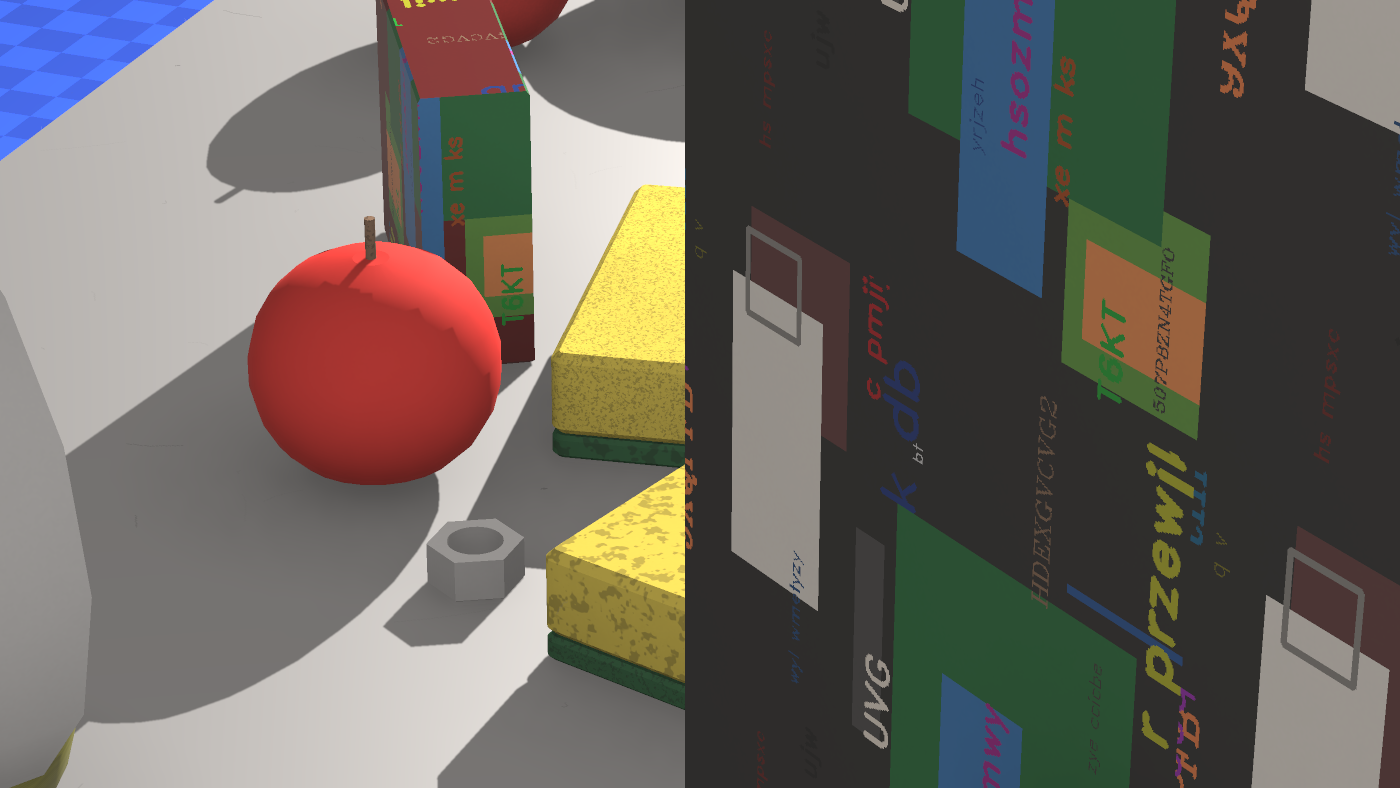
Input: Not the pixel distance, the real one: how far is the nut at 475,560 from the box at 460,152 (meters)? Reply in plain English.
Output: My estimate is 0.126 metres.
Input: How far is the nut at 475,560 from me, looking through this camera (meters)? Reply in plain English.
Output: Close to 0.895 metres.
Input: What's the depth of the point at 1152,769 in this frame (meters)? Reply in plain English.
Output: 0.598 metres, roughly.
Input: For this image, determine the depth of the box at 460,152. Report lengths in meters. Reply in plain English.
Output: I'd say 0.976 metres.
